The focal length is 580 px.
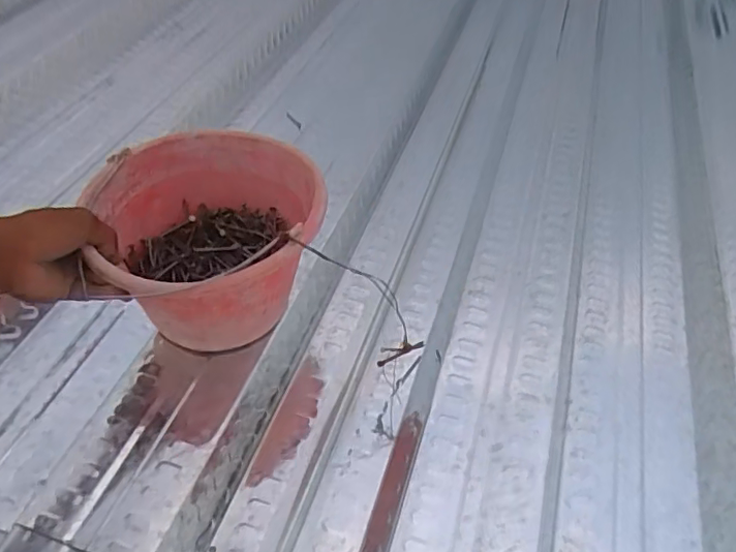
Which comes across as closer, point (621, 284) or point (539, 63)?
point (621, 284)

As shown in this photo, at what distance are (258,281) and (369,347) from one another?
21.3 centimetres

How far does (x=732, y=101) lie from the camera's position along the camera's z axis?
1306 mm

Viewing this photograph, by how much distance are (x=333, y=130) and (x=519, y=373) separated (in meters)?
0.708

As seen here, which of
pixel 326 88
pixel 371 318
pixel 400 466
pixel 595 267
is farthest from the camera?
pixel 326 88

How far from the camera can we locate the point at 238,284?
535mm

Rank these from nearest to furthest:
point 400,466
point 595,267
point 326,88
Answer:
point 400,466 → point 595,267 → point 326,88

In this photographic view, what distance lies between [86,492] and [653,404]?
0.631m

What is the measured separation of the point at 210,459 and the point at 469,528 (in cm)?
25.5

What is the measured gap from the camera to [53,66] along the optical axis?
44.36 inches

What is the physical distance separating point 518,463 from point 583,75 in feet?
3.053

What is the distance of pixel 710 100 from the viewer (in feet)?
4.181

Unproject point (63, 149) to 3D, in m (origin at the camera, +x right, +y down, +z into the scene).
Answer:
(-0.496, -0.206, 0.949)

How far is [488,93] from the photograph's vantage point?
119.9cm

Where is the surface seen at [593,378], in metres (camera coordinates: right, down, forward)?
(0.279, 0.127, 0.719)

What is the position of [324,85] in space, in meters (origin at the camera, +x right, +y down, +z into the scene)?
(-0.087, -0.378, 1.153)

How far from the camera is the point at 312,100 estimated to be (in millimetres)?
1128

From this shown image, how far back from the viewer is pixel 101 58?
1.123 meters

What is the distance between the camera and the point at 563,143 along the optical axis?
1.016 metres

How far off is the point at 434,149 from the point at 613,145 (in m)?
0.324

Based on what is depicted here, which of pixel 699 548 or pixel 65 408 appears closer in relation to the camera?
pixel 699 548

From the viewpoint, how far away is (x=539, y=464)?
1.887 feet

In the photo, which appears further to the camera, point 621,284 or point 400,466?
point 621,284
